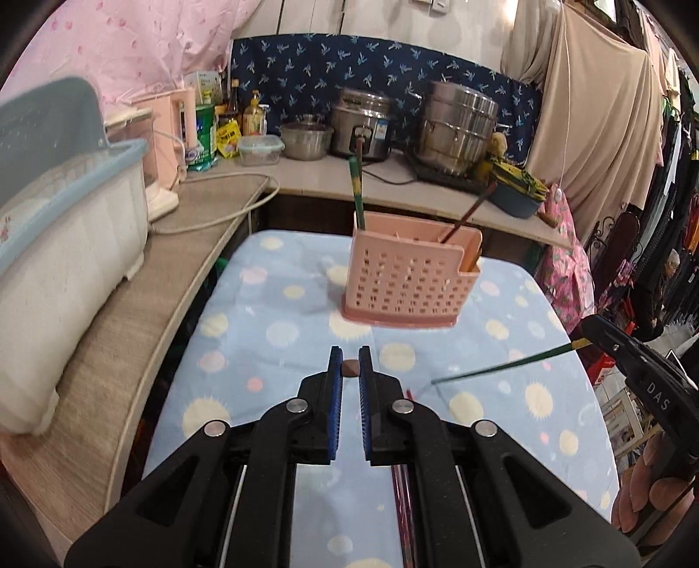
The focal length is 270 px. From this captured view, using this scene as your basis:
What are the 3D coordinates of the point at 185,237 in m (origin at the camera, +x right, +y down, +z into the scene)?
(-0.278, -0.076, 0.386)

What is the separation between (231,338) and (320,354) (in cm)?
12.5

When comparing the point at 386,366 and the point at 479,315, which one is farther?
the point at 479,315

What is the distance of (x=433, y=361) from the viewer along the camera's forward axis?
1.159 ft

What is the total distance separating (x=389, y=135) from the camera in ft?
2.919

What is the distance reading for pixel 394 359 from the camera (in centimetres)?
35.1

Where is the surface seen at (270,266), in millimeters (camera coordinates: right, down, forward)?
(-142, -30, 461)

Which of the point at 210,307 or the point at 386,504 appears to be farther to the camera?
the point at 210,307

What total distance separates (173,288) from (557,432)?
586 millimetres

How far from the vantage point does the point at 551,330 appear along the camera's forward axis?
0.429 meters

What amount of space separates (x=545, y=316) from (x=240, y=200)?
0.688m

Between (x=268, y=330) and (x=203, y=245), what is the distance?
0.565 feet

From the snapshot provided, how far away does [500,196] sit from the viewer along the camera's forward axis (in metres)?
0.806

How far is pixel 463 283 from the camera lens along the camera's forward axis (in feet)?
1.165

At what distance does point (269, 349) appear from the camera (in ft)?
1.101

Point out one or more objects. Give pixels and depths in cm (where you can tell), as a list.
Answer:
- brown chopstick (351, 368)
- dotted blue tablecloth (271, 332): 35.7 cm
- rice cooker (363, 127): 81.0 cm
- pink perforated utensil holder (411, 280): 34.4 cm
- green chopstick (357, 192)
- steel steamer pot (459, 127): 71.5 cm

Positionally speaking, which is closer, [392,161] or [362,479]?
[362,479]

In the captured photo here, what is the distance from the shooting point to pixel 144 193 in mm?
280
